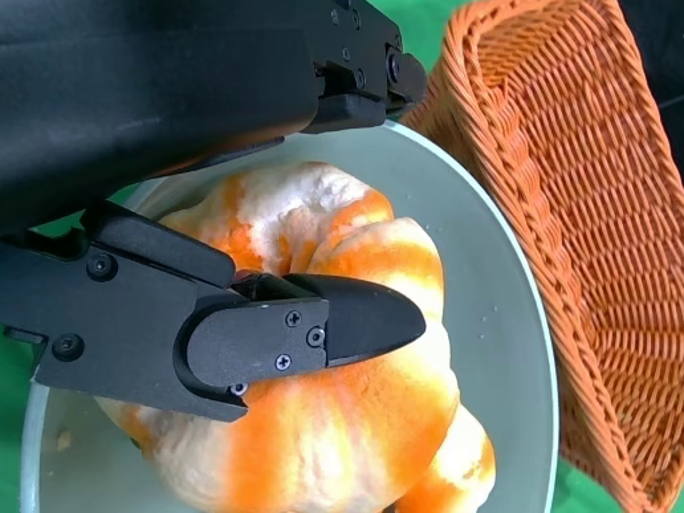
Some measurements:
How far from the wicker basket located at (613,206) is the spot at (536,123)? Somewhere around 0.081 m.
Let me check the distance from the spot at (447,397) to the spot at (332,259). Close to 0.052 m.
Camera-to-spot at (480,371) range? The spot at (480,371) sits about 0.259 m away.
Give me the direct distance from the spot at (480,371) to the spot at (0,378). Estimated: 0.207 m.
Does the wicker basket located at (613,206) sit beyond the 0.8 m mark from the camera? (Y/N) N
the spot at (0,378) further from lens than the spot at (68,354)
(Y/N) Y
